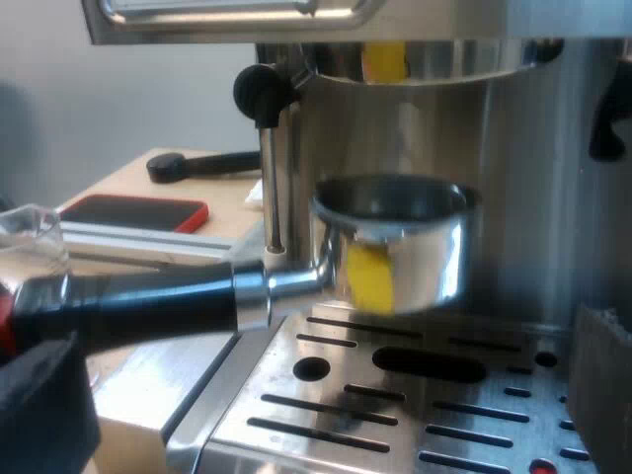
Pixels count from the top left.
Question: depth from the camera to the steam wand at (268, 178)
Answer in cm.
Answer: About 32.1 centimeters.

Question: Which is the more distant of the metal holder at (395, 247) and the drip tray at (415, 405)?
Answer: The drip tray.

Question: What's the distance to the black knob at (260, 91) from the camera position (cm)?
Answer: About 29.8 centimeters.

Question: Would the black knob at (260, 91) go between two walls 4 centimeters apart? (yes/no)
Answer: Yes.

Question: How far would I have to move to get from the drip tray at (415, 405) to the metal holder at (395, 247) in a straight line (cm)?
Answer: About 10.3 centimeters.

